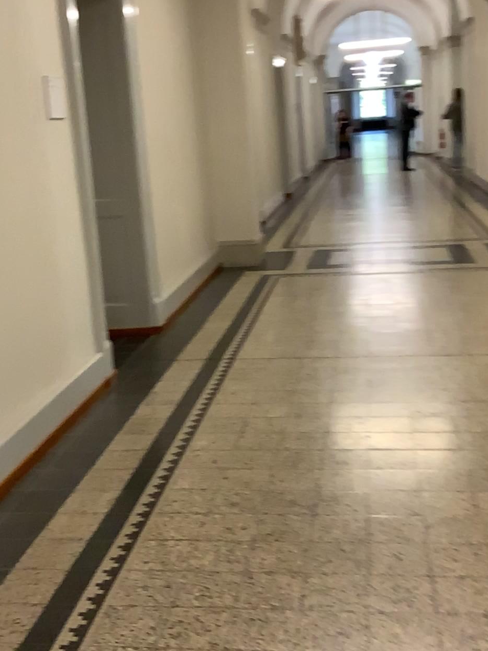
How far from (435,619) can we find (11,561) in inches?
57.0

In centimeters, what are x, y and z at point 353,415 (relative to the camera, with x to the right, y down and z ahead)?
(53, 43, 413)

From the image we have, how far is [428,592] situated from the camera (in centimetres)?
264

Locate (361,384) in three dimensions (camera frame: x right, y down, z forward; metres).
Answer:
(0.63, 0.31, 4.57)

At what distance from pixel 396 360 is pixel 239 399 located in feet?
3.43

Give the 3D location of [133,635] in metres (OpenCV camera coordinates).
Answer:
(-0.32, 0.89, 2.52)

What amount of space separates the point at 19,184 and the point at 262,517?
1.87 m

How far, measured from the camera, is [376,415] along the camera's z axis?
13.5ft

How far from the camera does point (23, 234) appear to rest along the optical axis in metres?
3.87

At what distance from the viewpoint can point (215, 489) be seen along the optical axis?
11.2 feet

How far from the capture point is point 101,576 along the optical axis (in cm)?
286

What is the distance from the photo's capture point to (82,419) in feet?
14.3

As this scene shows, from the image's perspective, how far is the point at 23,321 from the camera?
3.86m

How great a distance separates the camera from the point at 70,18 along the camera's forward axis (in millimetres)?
4519

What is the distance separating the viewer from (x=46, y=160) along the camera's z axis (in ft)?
13.7
